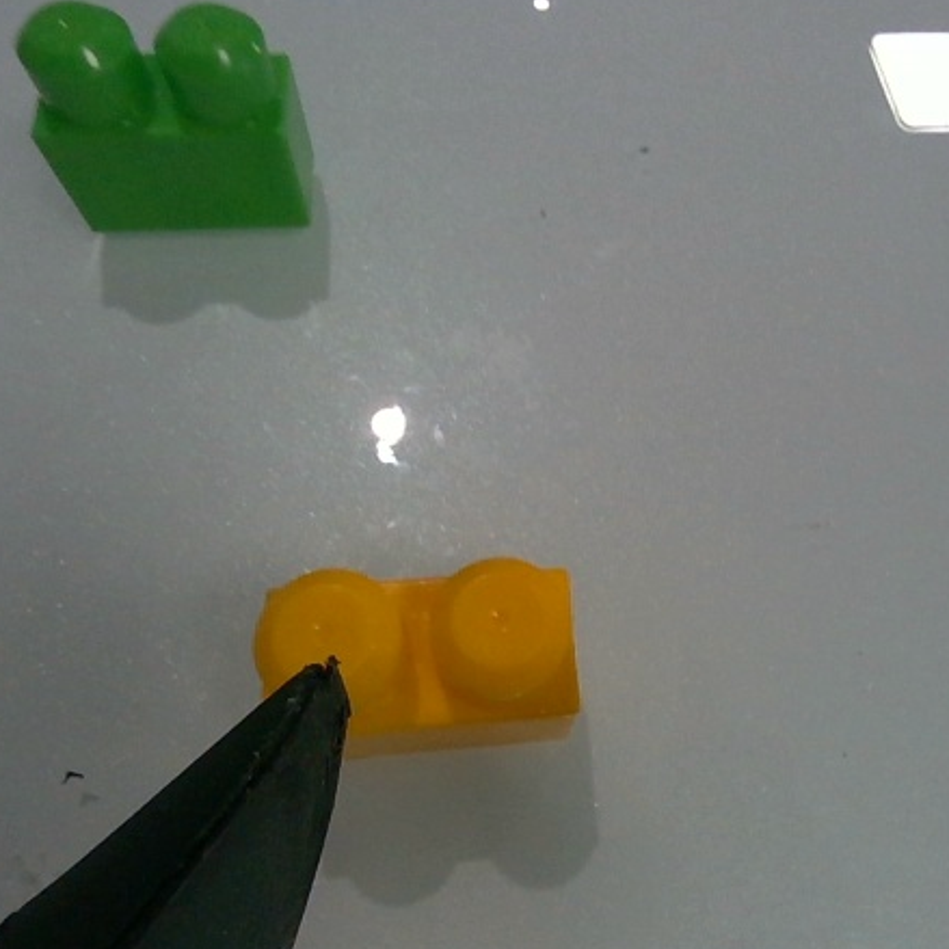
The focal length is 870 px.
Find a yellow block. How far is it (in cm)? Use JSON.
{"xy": [420, 651], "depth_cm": 16.8}
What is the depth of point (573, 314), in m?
0.263
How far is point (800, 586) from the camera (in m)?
0.233
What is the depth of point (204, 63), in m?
0.213
